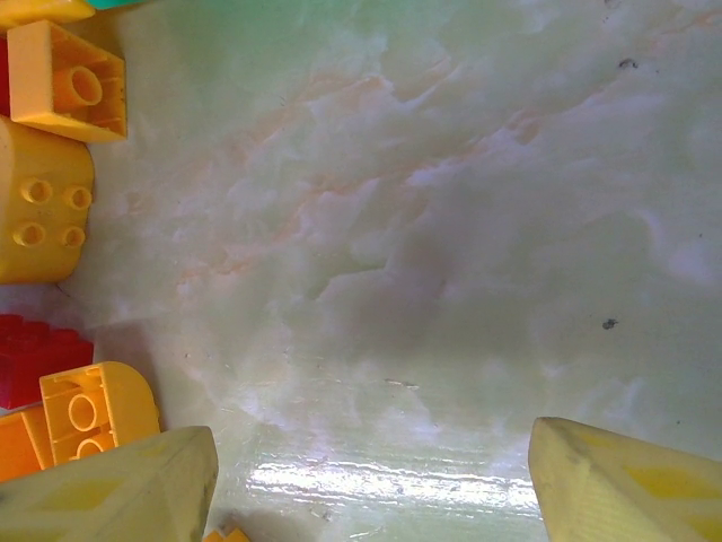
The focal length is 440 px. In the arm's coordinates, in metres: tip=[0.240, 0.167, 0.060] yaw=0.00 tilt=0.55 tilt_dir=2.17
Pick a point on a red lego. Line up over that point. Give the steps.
Red lego: pixel (36, 350)
Spot straight below the gripper: (422, 388)
Offset right in the image ≈ -0.137 m
Offset up in the image ≈ 0.012 m
Image right, in the arm's axes = (cos(yaw), sin(yaw)) = (cos(0.00), sin(0.00)) = (1.000, 0.000)
Image up, in the arm's axes = (-sin(yaw), cos(yaw)) = (0.000, 1.000)
Move = offset right × image right + offset up × image up = -0.137 × (1.000, 0.000) + 0.012 × (0.000, 1.000) = (-0.137, 0.012) m
New position = tip + move = (0.240, 0.167) + (-0.137, 0.012) = (0.103, 0.179) m
Distance to move = √((-0.137)² + 0.012²) = 0.138 m
Lined up before the move (within 0.02 m)? 0.138 ≥ 0.02, so no
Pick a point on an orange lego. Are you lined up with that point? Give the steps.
Orange lego: pixel (65, 81)
Spot straight below the gripper: (422, 388)
Offset right in the image ≈ -0.116 m
Offset up in the image ≈ 0.106 m
Image right, in the arm's axes = (cos(yaw), sin(yaw)) = (cos(0.00), sin(0.00)) = (1.000, 0.000)
Image up, in the arm's axes = (-sin(yaw), cos(yaw)) = (0.000, 1.000)
Move = offset right × image right + offset up × image up = -0.116 × (1.000, 0.000) + 0.106 × (0.000, 1.000) = (-0.116, 0.106) m
New position = tip + move = (0.240, 0.167) + (-0.116, 0.106) = (0.124, 0.273) m
Distance to move = √((-0.116)² + 0.106²) = 0.157 m
Lined up (within 0.02 m)? 0.157 ≥ 0.02, so no
